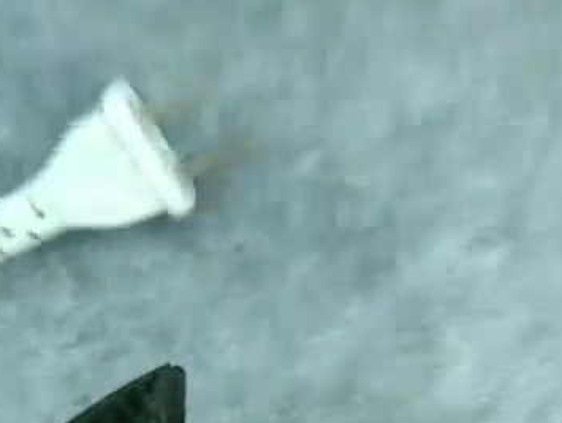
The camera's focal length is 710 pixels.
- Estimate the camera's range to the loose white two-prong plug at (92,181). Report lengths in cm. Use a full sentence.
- From where the picture was taken, the loose white two-prong plug at (92,181) is about 12.6 centimetres away.
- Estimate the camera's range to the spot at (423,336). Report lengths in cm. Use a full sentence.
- From where the picture was taken, the spot at (423,336) is about 15.5 centimetres away.
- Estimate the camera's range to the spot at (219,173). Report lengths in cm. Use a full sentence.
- From where the picture was taken, the spot at (219,173) is about 13.3 centimetres away.
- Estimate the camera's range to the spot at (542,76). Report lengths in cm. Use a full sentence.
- From where the picture was taken, the spot at (542,76) is about 13.2 centimetres away.
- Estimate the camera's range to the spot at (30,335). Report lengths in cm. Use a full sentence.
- From where the picture was taken, the spot at (30,335) is about 14.3 centimetres away.
